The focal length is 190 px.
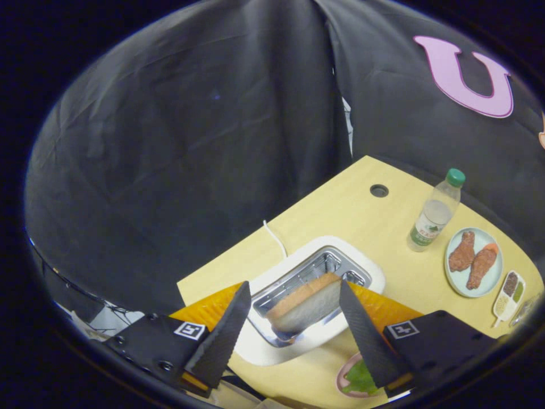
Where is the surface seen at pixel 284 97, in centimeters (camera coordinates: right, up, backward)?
(2.1, 35.8, -46.1)

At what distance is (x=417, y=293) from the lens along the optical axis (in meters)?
0.242

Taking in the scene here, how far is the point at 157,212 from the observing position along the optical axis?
46.7 centimetres

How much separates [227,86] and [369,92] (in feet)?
1.414

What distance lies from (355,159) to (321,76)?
401mm

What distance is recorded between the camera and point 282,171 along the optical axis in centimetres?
60.1

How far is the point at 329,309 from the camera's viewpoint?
151 millimetres

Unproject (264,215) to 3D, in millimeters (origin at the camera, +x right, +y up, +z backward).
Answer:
(-30, -42, -653)

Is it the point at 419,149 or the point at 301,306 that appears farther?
the point at 419,149

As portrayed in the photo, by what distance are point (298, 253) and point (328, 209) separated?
11.00 inches

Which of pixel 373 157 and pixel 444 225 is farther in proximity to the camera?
pixel 373 157

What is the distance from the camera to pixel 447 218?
20.6 cm

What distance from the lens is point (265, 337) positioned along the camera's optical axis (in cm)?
15.0

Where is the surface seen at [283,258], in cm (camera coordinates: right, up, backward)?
(2.1, -13.7, -39.5)

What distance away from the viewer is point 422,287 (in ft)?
0.804

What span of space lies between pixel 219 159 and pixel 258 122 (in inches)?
6.15

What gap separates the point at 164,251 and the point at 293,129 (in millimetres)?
619

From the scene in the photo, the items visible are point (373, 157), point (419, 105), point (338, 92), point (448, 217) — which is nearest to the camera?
point (448, 217)

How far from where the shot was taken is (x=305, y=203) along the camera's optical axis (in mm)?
515

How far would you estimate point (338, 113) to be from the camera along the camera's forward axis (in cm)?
56.8

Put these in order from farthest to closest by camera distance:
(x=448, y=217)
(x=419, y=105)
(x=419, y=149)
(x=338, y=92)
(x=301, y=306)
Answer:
(x=338, y=92) → (x=419, y=149) → (x=419, y=105) → (x=448, y=217) → (x=301, y=306)

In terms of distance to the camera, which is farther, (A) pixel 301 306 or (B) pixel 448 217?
(B) pixel 448 217

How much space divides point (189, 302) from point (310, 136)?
664 mm
